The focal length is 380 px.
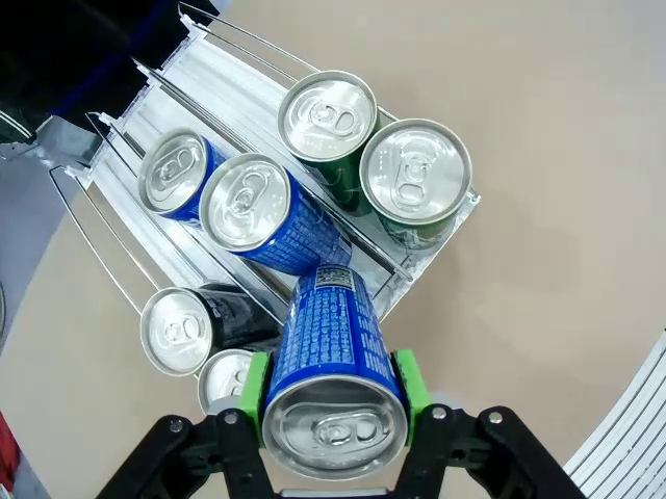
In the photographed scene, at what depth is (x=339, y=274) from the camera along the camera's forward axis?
0.661 feet

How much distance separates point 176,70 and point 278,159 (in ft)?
0.620

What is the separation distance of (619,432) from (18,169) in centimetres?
274.7

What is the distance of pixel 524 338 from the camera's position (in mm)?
276

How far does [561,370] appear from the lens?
0.266 meters

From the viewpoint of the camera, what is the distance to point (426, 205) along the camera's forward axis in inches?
6.57

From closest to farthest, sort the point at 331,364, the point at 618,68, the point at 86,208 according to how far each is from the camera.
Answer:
the point at 331,364, the point at 618,68, the point at 86,208

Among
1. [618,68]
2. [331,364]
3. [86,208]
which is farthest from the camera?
[86,208]

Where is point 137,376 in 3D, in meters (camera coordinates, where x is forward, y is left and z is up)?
(0.344, 0.209, -0.132)

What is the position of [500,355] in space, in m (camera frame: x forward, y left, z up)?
(0.279, -0.136, -0.085)

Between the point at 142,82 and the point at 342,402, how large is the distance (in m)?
0.429

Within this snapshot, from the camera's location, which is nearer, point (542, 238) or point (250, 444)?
point (250, 444)

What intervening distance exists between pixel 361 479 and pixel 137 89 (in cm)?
47.3

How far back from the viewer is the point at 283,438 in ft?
0.367

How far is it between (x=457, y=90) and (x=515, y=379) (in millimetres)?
260

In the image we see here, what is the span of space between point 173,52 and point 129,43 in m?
0.065

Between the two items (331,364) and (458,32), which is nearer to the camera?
(331,364)

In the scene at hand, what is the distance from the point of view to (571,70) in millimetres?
288

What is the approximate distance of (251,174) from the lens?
183mm

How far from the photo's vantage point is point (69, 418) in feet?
1.184

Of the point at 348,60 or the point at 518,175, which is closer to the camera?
the point at 518,175

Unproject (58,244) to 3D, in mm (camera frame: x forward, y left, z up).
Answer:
(392, 357, 9)

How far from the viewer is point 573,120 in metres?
0.284
